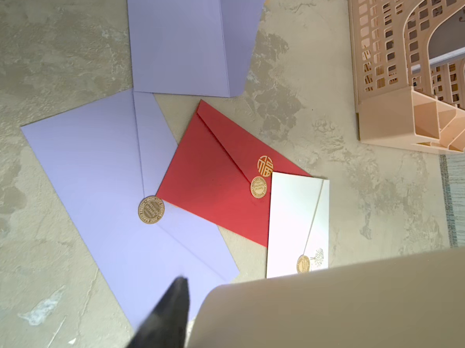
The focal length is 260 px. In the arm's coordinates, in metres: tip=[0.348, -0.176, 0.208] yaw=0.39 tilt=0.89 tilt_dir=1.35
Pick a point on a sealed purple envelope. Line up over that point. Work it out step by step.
Sealed purple envelope: pixel (102, 166)
Where the gripper would land: (139, 238)
Error right in the image ≈ -0.037 m
Error up in the image ≈ 0.061 m
Image right, in the arm's axes = (cos(yaw), sin(yaw)) = (cos(0.39), sin(0.39)) = (0.925, 0.380)
Image up, in the arm's axes = (-sin(yaw), cos(yaw)) = (-0.380, 0.925)
Move = error right × image right + error up × image up = -0.037 × (0.925, 0.380) + 0.061 × (-0.380, 0.925) = (-0.057, 0.042) m
Target = tip + move = (0.348, -0.176) + (-0.057, 0.042) = (0.291, -0.134) m
Length of the move = √((-0.057)² + 0.042²) = 0.071 m
Already lined up (within 0.02 m)? 0.071 ≥ 0.02, so no
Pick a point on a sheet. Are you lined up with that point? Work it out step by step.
Sheet: pixel (297, 219)
Where the gripper would land: (139, 238)
Error right in the image ≈ 0.197 m
Error up in the image ≈ 0.009 m
Image right, in the arm's axes = (cos(yaw), sin(yaw)) = (cos(0.39), sin(0.39)) = (0.925, 0.380)
Image up, in the arm's axes = (-sin(yaw), cos(yaw)) = (-0.380, 0.925)
Move = error right × image right + error up × image up = 0.197 × (0.925, 0.380) + 0.009 × (-0.380, 0.925) = (0.179, 0.083) m
Target = tip + move = (0.348, -0.176) + (0.179, 0.083) = (0.527, -0.093) m
Length of the move = √(0.179² + 0.083²) = 0.197 m
Lined up (within 0.02 m)? 0.197 ≥ 0.02, so no
